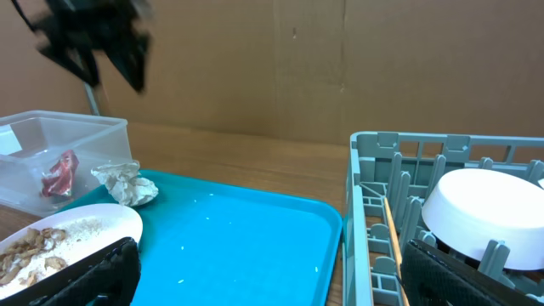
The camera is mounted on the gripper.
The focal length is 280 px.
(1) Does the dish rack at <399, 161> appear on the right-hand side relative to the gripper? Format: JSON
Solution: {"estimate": true}
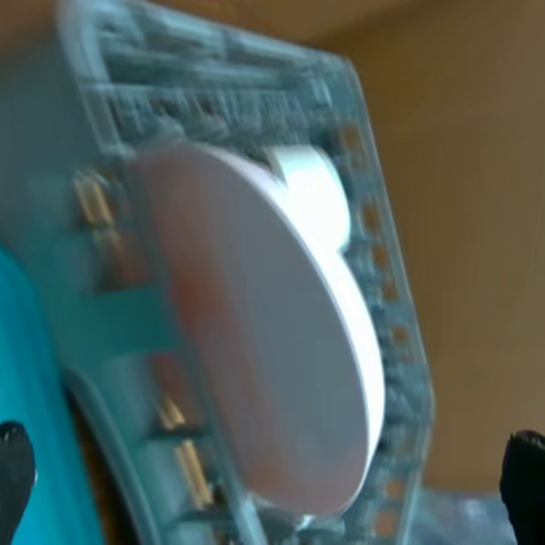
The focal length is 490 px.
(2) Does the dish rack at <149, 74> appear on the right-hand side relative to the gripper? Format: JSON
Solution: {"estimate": false}
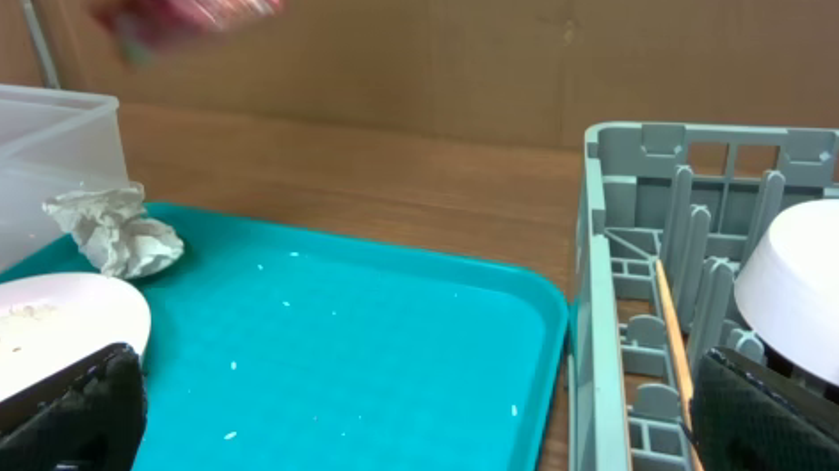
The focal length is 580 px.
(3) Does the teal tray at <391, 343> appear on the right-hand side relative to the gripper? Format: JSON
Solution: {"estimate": false}
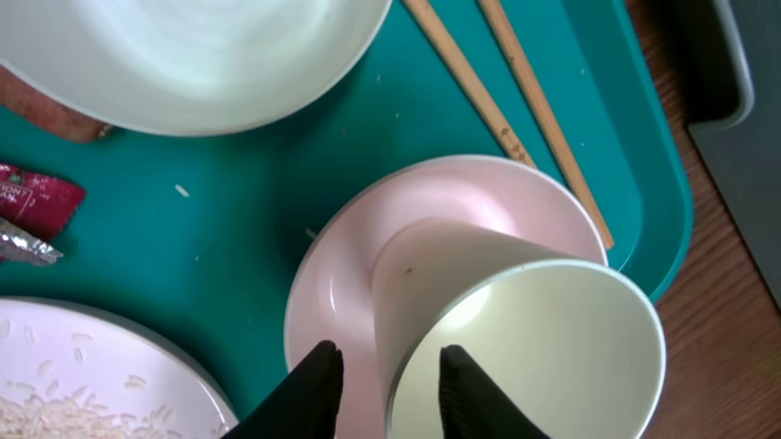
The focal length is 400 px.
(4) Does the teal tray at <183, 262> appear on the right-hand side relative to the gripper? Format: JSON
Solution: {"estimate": false}
